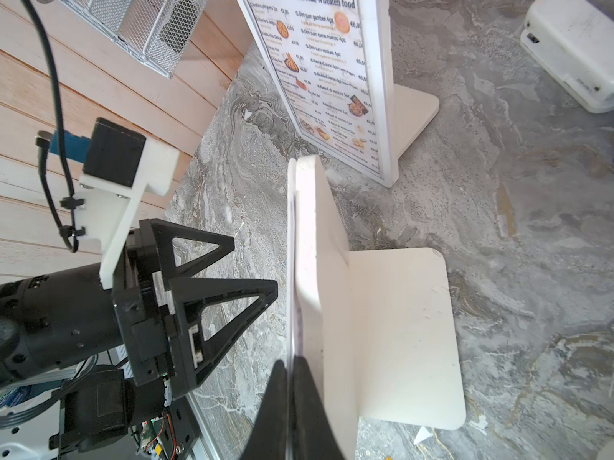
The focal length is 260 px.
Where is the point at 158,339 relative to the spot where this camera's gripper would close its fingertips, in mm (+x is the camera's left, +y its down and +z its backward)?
(85, 13, -56)

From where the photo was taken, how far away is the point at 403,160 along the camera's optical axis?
0.997ft

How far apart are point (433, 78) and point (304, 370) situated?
0.337 m

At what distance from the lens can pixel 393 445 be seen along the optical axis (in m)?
0.253

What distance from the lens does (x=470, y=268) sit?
250 mm

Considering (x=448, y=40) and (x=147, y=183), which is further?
(x=448, y=40)

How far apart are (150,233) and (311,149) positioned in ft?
0.837

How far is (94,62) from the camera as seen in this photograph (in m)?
0.401

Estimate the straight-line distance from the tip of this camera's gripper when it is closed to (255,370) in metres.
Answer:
0.292

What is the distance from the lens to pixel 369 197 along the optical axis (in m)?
0.316

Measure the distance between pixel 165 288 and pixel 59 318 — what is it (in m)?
0.059

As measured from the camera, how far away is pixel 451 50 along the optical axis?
0.989 ft

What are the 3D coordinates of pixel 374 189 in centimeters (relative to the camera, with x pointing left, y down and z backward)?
(-8.0, -4.6, -31.5)

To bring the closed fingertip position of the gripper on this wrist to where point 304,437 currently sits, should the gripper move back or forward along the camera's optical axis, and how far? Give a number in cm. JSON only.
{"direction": "back", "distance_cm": 3.5}

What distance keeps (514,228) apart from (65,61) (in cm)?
62.9

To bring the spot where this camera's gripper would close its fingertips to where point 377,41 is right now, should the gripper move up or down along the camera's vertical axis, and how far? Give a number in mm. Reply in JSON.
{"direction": "up", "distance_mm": 163}

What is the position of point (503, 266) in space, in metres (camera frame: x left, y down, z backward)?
(-0.173, 0.030, -0.239)

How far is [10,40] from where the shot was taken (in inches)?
13.07

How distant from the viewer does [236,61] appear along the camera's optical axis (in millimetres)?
545

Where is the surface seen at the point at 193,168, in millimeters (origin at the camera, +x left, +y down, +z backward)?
(242, -123, -530)

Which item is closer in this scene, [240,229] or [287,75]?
[287,75]

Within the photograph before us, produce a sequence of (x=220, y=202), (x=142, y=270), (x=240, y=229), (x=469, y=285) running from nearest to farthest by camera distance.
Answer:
1. (x=142, y=270)
2. (x=469, y=285)
3. (x=240, y=229)
4. (x=220, y=202)

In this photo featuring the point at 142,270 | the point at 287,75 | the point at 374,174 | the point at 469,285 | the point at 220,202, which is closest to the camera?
the point at 142,270

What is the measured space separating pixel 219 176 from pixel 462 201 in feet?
1.280

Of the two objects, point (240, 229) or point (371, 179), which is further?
point (240, 229)

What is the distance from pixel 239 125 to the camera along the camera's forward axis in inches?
18.75

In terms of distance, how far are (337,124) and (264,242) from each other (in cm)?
19.3
